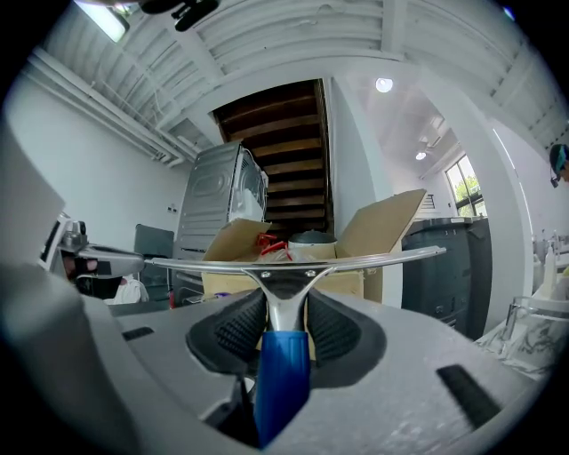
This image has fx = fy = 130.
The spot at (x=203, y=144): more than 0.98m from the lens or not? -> Yes.
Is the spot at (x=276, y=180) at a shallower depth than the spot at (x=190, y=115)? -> No.
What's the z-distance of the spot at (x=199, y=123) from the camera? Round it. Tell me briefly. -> About 1.3m.
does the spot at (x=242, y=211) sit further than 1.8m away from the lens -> No.
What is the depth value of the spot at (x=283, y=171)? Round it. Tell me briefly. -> Roughly 1.8m.
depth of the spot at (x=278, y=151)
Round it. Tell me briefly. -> It's 1.6m away.
